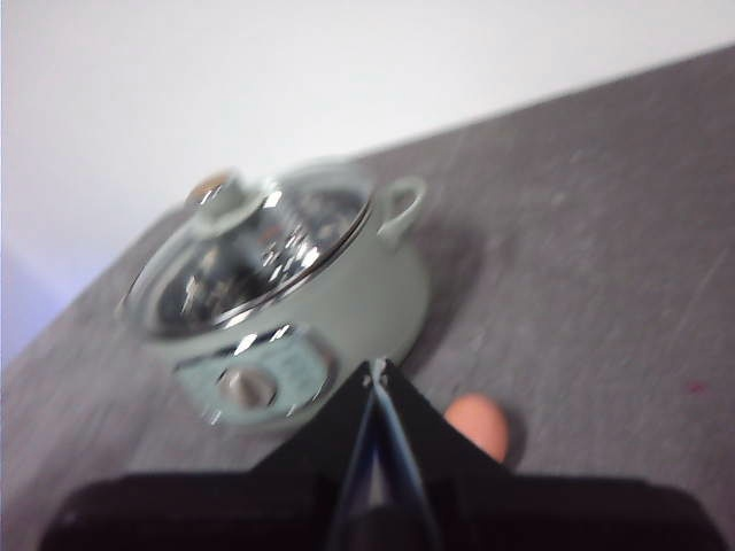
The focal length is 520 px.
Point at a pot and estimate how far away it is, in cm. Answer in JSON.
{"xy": [311, 311], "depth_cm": 35.7}
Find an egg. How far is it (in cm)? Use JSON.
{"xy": [481, 424], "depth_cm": 32.9}
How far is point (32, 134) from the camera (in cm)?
107.8
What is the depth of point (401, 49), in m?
0.769
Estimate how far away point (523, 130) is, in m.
0.689
